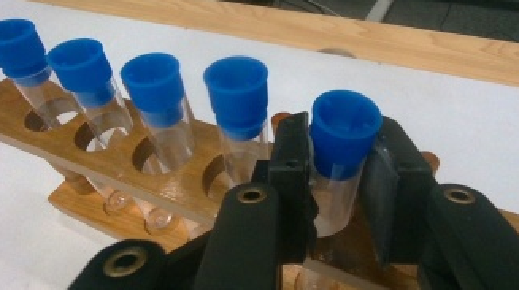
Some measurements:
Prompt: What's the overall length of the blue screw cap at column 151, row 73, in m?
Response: close to 0.022m

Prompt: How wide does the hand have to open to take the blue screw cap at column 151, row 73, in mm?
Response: It's about 14mm across.

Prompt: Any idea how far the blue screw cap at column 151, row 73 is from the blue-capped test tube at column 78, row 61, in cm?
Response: Best guess: 2.8cm.

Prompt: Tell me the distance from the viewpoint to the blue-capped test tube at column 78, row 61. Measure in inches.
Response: The camera is 4.3in from the blue-capped test tube at column 78, row 61.

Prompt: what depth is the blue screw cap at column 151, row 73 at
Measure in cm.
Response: Around 10.2cm.

